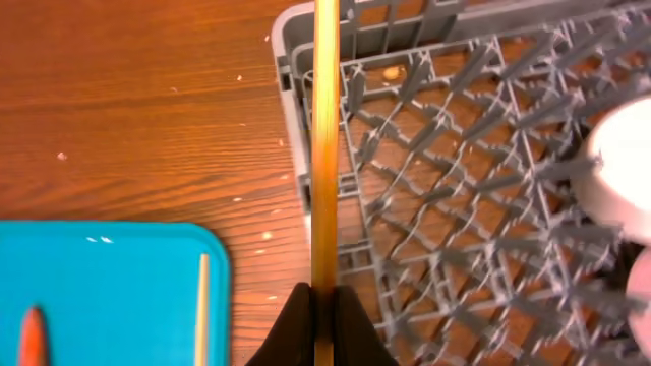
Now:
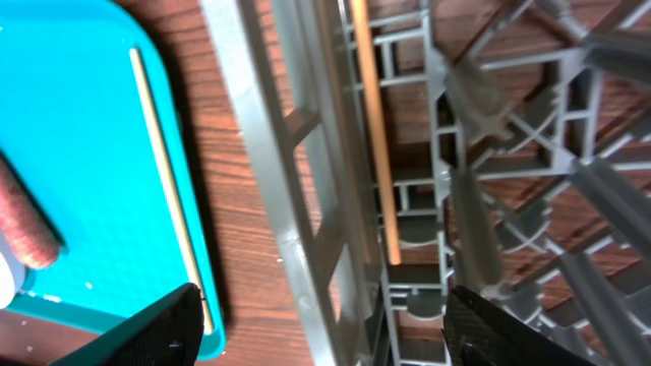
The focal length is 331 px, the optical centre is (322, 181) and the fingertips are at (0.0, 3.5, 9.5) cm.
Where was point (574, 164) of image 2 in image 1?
[449, 309]
